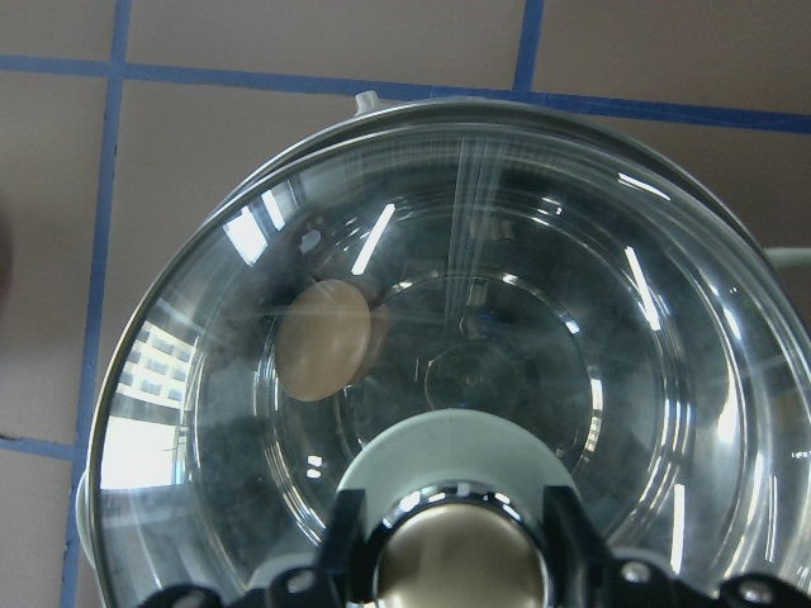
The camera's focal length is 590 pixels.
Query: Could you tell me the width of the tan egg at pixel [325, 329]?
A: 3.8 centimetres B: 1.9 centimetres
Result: A
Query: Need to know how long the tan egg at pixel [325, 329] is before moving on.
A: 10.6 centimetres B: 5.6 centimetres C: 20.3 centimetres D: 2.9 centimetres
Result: B
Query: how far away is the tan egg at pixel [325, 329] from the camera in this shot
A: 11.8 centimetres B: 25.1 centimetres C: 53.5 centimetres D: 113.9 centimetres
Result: B
